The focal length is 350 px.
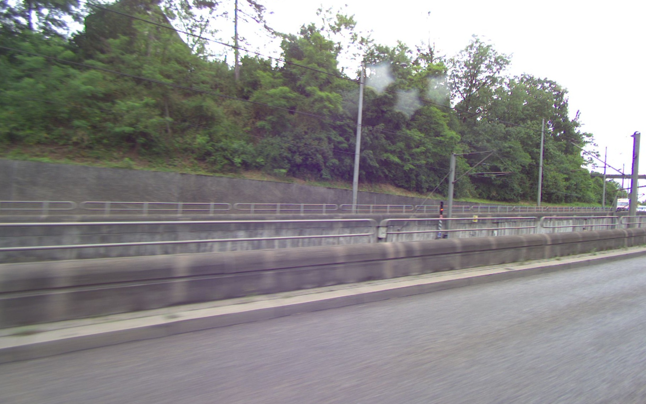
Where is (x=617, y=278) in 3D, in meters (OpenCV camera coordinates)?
(6.11, 1.53, 7.20)

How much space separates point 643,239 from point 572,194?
5824cm

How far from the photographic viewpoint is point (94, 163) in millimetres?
19027

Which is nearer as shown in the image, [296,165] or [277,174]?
[277,174]

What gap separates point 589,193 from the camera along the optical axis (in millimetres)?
67089

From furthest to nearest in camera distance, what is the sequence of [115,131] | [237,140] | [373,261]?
[237,140] → [115,131] → [373,261]

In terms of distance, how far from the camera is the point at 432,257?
673 centimetres

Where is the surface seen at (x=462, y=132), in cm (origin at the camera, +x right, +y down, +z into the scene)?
(1938, -936, 4840)

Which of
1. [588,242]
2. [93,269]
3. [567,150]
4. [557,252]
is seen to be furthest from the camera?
[567,150]

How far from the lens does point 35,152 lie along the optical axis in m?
18.6

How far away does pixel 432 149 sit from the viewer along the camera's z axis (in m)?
33.6

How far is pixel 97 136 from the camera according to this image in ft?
67.5

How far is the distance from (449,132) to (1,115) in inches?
1308

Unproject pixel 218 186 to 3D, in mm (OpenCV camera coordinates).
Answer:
(-6473, -924, 21759)

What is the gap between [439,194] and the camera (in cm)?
3528

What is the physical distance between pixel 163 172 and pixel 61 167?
15.4 feet

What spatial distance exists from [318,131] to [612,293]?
927 inches

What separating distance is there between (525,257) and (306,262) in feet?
19.9

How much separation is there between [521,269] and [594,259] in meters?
3.62

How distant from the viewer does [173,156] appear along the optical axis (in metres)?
22.4

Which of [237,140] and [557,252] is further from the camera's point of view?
[237,140]

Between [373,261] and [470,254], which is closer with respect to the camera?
[373,261]

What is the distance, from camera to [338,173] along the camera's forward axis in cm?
2938
